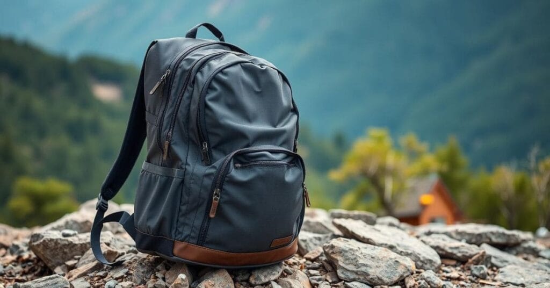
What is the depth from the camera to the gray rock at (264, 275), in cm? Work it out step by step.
Edges: (249, 279), (283, 270)
Actual span across the view ≈ 22.7 cm
Span in the image = √((283 − 249)² + (279 − 270)²) = 35 px
Focal length ≈ 500 px
Depth = focal length × actual span ÷ span in the image = 500 × 22.7 ÷ 35 = 324.3 cm
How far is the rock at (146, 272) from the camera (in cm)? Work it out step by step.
Edges: (153, 256), (137, 285)
Actual span across the view ≈ 21.7 cm
Span in the image = √((153 − 137)² + (285 − 256)²) = 33 px
Depth = focal length × actual span ÷ span in the image = 500 × 21.7 ÷ 33 = 328.8 cm
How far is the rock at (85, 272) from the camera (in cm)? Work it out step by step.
Edges: (67, 278), (100, 263)
Actual span across the view ≈ 25.1 cm
Span in the image = √((100 − 67)² + (278 − 263)²) = 36 px
Depth = focal length × actual span ÷ span in the image = 500 × 25.1 ÷ 36 = 348.6 cm
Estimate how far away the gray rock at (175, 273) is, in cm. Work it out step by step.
Edges: (164, 276), (192, 276)
Actual span across the view ≈ 17.5 cm
Span in the image = 192 − 164 = 28 px
Depth = focal length × actual span ÷ span in the image = 500 × 17.5 ÷ 28 = 312.5 cm
